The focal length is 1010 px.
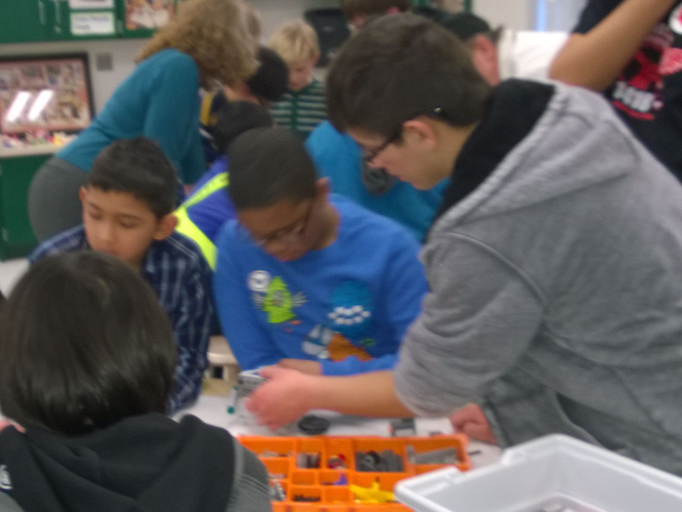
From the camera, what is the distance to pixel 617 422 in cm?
147

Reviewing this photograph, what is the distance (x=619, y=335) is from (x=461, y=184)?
294 millimetres

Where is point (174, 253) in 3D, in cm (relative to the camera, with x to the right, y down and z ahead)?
(-39, -1, 232)

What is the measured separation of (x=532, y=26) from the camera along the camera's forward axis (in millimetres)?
7204

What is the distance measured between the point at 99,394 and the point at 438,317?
1.73ft

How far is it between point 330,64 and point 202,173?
2412mm

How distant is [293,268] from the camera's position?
218 cm

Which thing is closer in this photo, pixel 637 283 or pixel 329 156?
pixel 637 283

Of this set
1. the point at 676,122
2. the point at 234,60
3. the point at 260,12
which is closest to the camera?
the point at 676,122

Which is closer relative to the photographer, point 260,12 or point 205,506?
point 205,506

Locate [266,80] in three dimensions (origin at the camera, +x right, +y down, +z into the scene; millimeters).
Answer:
(-305, -702, 4074)

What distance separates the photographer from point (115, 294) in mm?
1150

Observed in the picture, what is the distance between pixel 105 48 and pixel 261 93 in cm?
307

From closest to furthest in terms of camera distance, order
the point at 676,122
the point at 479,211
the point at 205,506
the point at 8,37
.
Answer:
the point at 205,506
the point at 479,211
the point at 676,122
the point at 8,37

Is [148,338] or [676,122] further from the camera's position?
[676,122]

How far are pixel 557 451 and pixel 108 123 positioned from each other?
8.34 ft

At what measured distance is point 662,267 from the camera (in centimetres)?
139

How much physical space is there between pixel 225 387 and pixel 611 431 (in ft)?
2.87

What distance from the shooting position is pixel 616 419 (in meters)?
1.47

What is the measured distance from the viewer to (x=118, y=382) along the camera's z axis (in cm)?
110

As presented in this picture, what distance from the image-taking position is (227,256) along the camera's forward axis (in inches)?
88.3

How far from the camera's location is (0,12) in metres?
6.09

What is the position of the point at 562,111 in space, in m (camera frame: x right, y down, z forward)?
(0.29, -0.19, 1.38)
